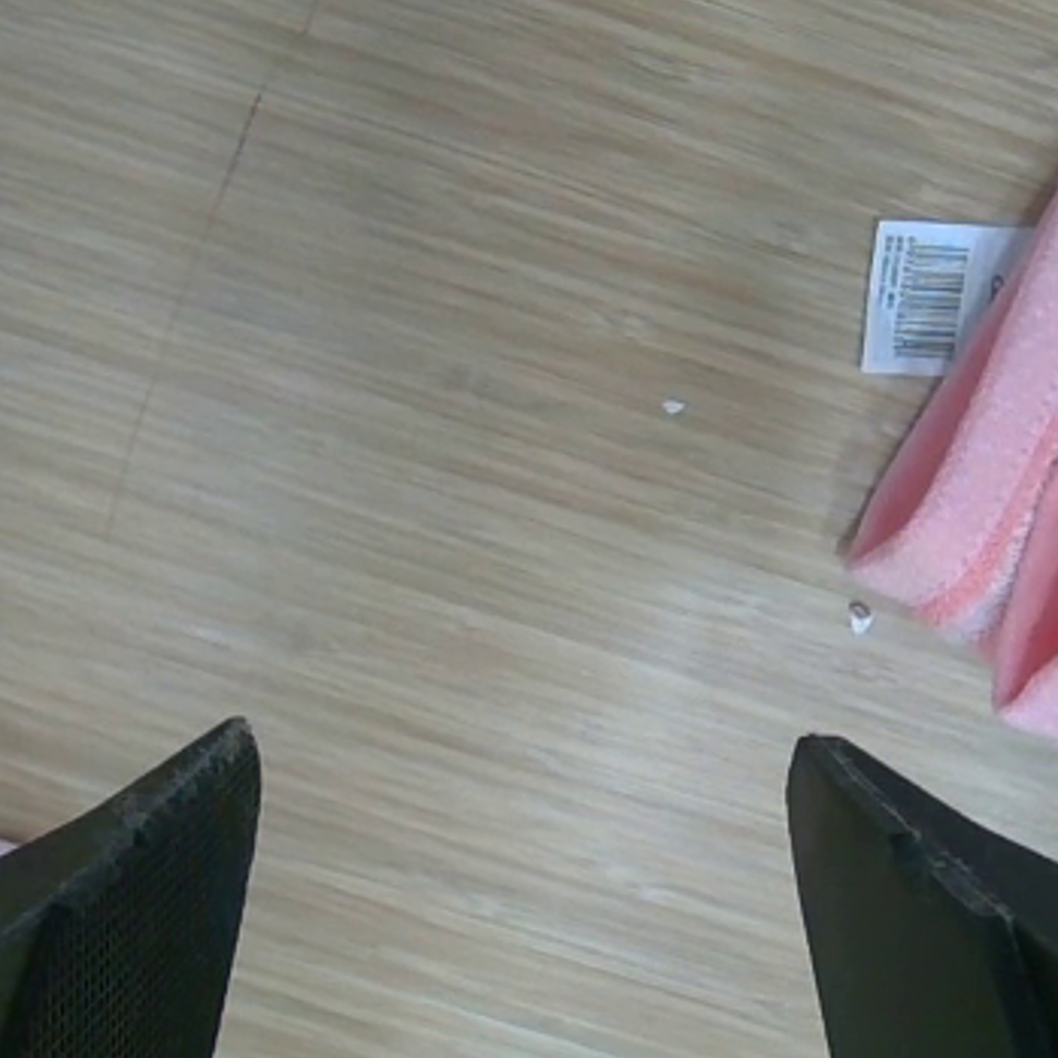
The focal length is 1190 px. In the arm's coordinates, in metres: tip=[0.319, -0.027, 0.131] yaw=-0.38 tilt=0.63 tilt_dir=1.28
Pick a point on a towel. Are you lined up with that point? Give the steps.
Towel: pixel (944, 525)
Where the gripper would land if lowered straight down: (574, 560)
Error right in the image ≈ 0.075 m
Error up in the image ≈ 0.013 m
Image right, in the arm's axes = (cos(yaw), sin(yaw)) = (cos(-0.38), sin(-0.38)) = (0.929, -0.371)
Image up, in the arm's axes = (-sin(yaw), cos(yaw)) = (0.371, 0.929)
Move = error right · image right + error up · image up = 0.075 · (0.929, -0.371) + 0.013 · (0.371, 0.929) = (0.074, -0.016) m
New position = tip + move = (0.319, -0.027) + (0.074, -0.016) = (0.393, -0.043) m
Length of the move = √(0.074² + (-0.016)²) = 0.076 m
Lined up (within 0.02 m)? 0.076 ≥ 0.02, so no
